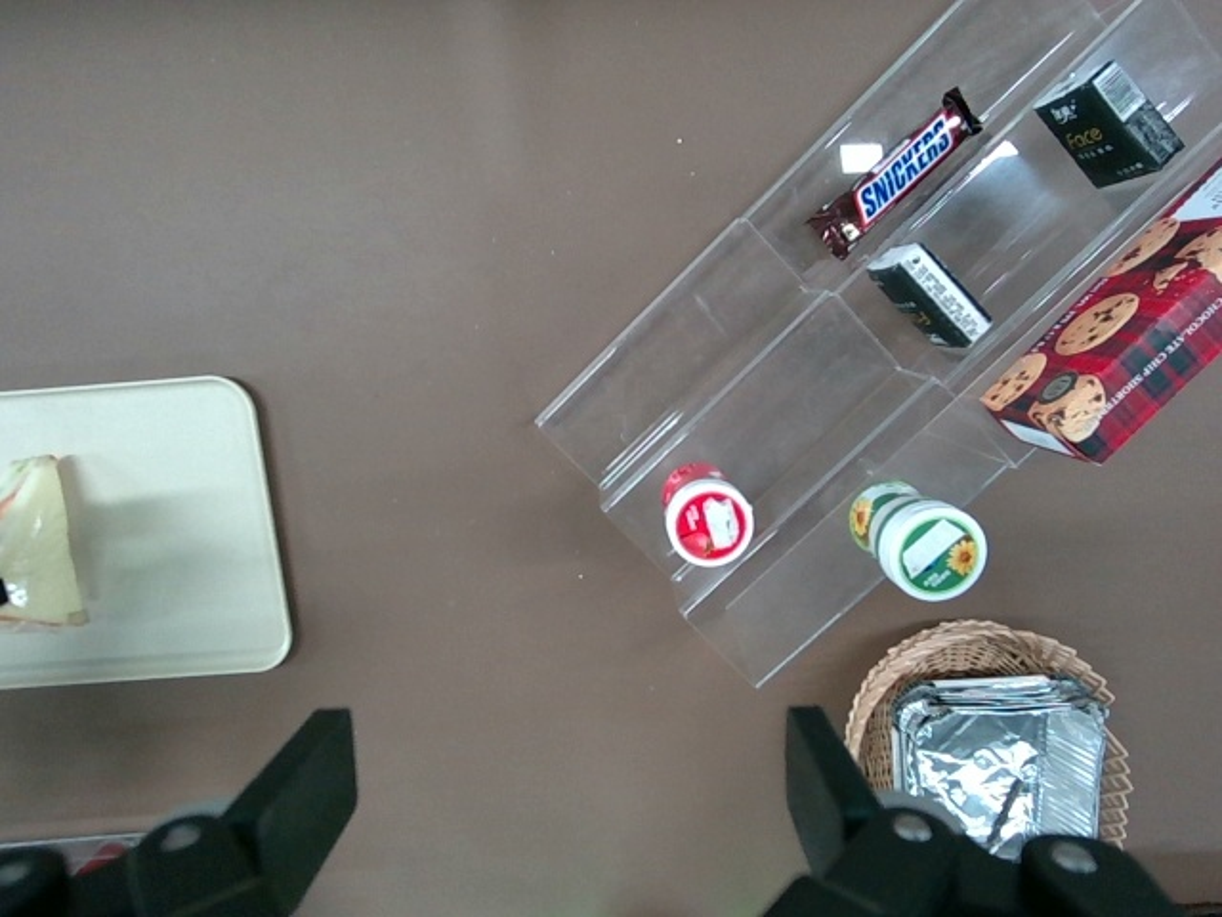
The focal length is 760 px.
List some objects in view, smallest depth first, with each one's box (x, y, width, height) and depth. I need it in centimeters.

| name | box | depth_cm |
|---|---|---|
| white green round container | [850, 481, 137, 121] | 38.6 |
| red white round container | [663, 462, 91, 105] | 42.5 |
| chocolate bar | [867, 245, 124, 103] | 45.4 |
| chocolate bar | [808, 88, 173, 172] | 50.4 |
| clear plastic organizer tray | [537, 0, 685, 684] | 60.3 |
| round wicker basket | [846, 621, 286, 225] | 63.1 |

